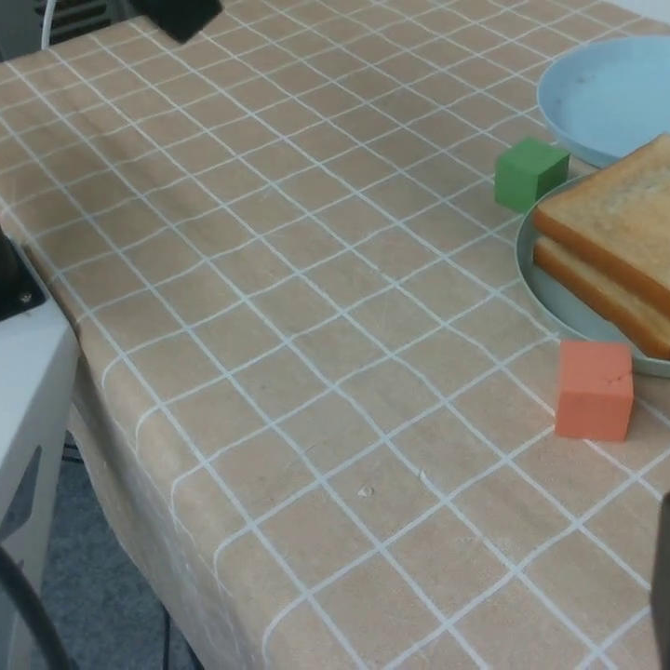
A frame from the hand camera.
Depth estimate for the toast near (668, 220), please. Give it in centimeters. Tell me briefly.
Relative to the camera, the toast near (668, 220) sits at a depth of 48 centimeters.
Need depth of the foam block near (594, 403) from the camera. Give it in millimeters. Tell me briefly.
The z-distance from the camera to the foam block near (594, 403) is 407 millimeters.
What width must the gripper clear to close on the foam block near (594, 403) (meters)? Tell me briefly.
Edge to edge, the foam block near (594, 403) spans 0.04 meters.
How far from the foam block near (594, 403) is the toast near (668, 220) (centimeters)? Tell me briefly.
From the toast near (668, 220) to the foam block near (594, 403) it is 13 centimeters.
